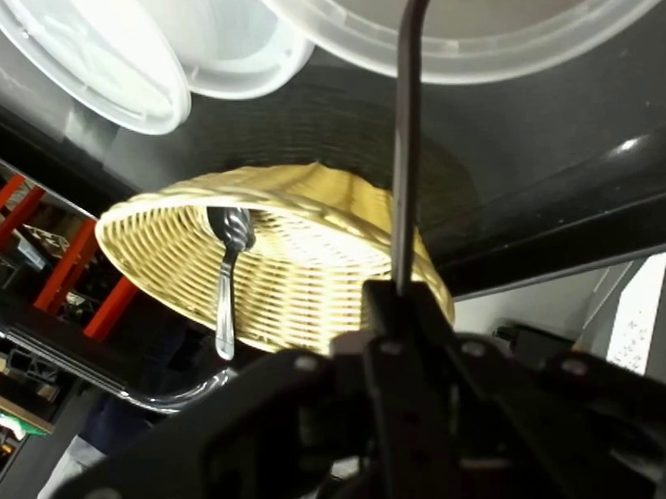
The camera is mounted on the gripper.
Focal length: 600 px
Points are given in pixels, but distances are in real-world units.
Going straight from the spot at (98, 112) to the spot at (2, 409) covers 230.8 centimetres.
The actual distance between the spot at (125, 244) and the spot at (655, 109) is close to 30.1 centimetres.
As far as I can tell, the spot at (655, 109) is 20.9 centimetres from the camera.
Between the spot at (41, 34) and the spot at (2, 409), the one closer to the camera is the spot at (41, 34).
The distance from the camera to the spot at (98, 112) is 32.1 centimetres.
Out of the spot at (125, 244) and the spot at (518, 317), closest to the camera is the spot at (125, 244).
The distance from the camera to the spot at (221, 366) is 45.1 centimetres.
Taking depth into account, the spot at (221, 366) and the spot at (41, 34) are 26.1 centimetres apart.
